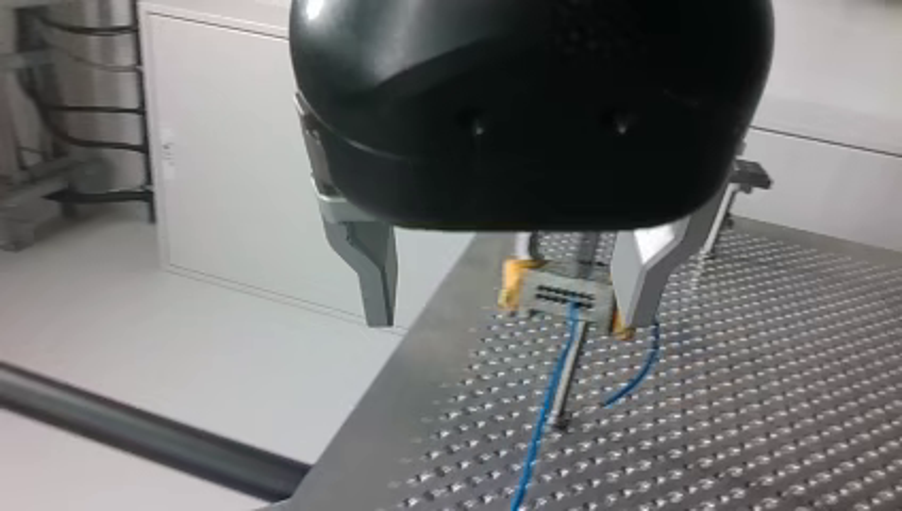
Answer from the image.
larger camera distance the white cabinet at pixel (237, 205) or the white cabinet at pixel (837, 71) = The white cabinet at pixel (237, 205)
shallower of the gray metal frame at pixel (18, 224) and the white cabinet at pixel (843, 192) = The white cabinet
